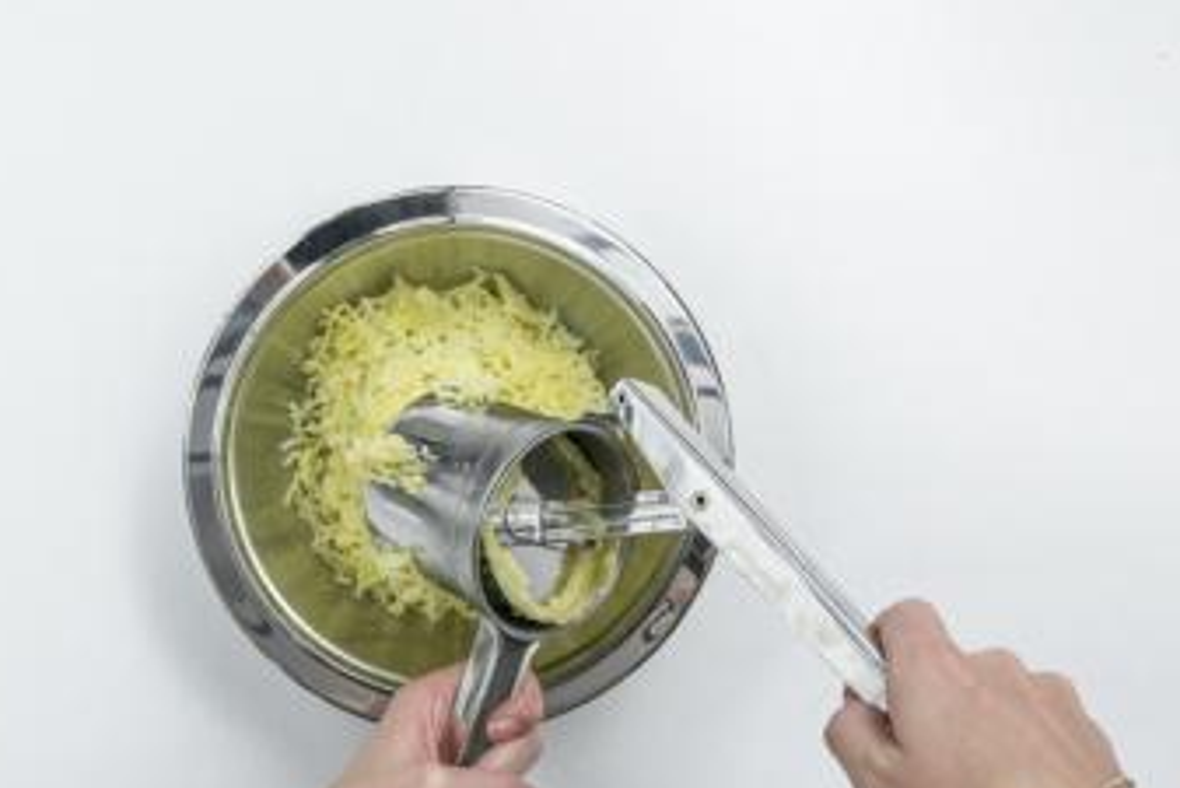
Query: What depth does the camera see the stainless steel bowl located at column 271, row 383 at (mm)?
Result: Approx. 1082 millimeters.
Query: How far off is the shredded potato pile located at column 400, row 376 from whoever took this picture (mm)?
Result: Approx. 1065 millimeters.
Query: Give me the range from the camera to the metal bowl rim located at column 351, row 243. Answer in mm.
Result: Approx. 1067 millimeters.
